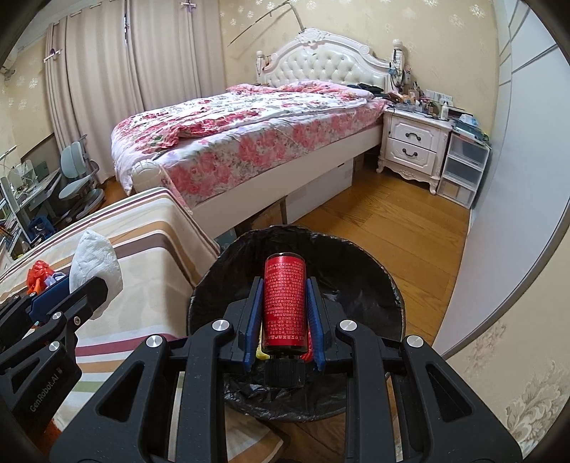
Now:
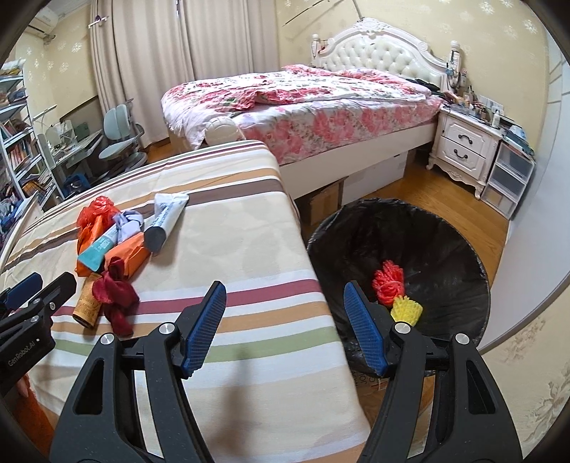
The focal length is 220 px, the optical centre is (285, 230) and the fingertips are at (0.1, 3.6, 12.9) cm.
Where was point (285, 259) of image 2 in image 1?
[146, 315]
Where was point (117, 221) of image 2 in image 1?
[47, 283]
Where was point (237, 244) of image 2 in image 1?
[119, 301]
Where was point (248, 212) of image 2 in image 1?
[131, 270]
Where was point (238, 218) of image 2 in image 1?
[124, 277]
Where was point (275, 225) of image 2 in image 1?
[147, 282]
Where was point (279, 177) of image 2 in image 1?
[168, 229]
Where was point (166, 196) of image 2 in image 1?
[77, 260]
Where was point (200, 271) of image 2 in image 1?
[97, 324]
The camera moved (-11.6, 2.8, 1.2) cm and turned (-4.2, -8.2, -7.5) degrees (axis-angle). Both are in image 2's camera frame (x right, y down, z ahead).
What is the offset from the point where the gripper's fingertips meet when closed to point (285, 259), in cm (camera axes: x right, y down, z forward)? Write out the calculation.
In image 1: (146, 315)
Lens distortion: too large to triangulate
Estimated depth ~ 18.0 cm
Right of the camera = (x - centre x) * depth / focal length = (285 - 285) * 18.0 / 220 = 0.0 cm
Down from the camera = (y - centre y) * depth / focal length = (259 - 230) * 18.0 / 220 = 2.4 cm
From the fingertips = (right, down, depth) - fingertips = (0.0, 2.4, 18.0) - (0.1, 3.6, 12.9) = (-0.1, -1.2, 5.1) cm
Between the fingers? no
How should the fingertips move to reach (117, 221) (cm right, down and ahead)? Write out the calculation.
In image 1: (47, 283)
Lens distortion: too large to triangulate
Estimated depth ~ 19.4 cm
Right of the camera ~ -19.0 cm
Down from the camera ~ -1.0 cm
From the fingertips = (right, down, depth) - fingertips = (-19.0, -1.0, 19.4) - (0.1, 3.6, 12.9) = (-19.1, -4.6, 6.5) cm
Between the fingers? no
